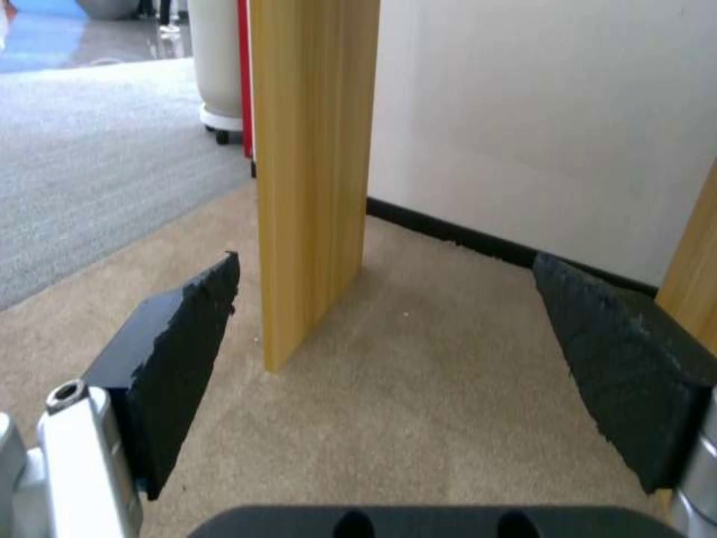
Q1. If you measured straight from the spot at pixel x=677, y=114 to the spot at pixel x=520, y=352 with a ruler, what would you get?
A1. 54.0 cm

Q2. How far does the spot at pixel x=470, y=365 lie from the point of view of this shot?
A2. 78.3 cm

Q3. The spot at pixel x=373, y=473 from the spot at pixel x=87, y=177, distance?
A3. 130.4 cm

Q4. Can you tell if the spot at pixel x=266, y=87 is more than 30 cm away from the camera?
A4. Yes

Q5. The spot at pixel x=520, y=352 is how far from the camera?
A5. 83.4 cm

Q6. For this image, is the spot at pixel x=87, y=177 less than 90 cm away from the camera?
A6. No

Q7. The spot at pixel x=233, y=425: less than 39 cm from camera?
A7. No

